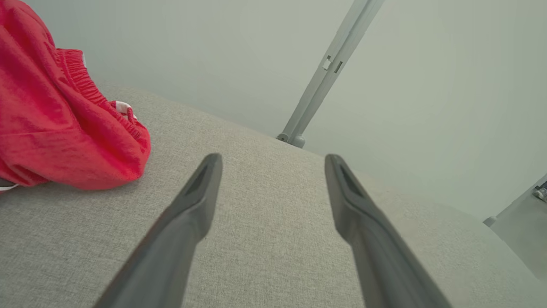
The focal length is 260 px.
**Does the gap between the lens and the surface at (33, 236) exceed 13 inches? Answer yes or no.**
no

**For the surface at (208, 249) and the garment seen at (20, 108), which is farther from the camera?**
surface at (208, 249)

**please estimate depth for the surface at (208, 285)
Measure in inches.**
8.4

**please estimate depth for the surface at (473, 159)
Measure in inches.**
37.0

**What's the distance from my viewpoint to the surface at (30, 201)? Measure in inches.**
7.9

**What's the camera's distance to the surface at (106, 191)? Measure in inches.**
9.3

